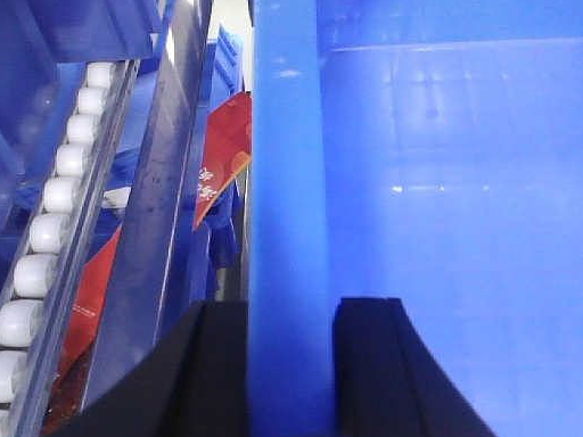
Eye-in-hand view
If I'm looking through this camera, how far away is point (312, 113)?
14.8 cm
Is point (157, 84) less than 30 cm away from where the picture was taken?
no
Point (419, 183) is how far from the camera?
29.3 cm
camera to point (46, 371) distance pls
37.0 cm
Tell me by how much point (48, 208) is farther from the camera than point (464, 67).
13.3 cm
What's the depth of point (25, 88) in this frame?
42.0 cm
